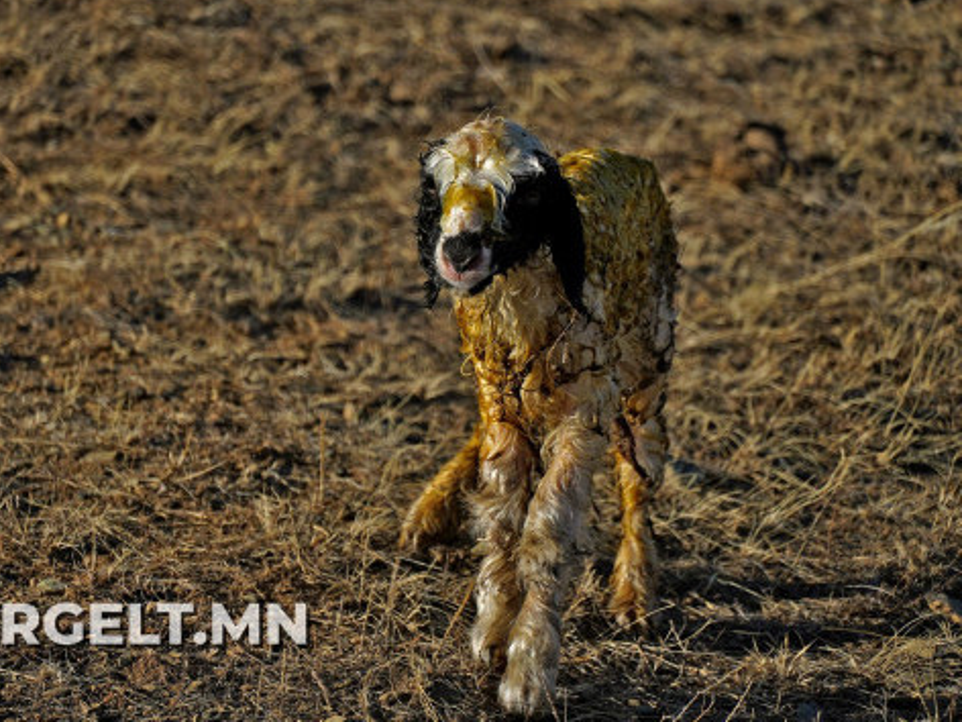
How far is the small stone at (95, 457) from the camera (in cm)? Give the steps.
Edges: (80, 456), (116, 457)
Real size ≈ 15.6 cm
Apparent size = sqrt((116 - 80)^2 + (457 - 456)^2) = 36 px
Focal length ≈ 2810 px
Depth = focal length * real size / apparent size = 2810 * 15.6 / 36 = 1217.7 cm
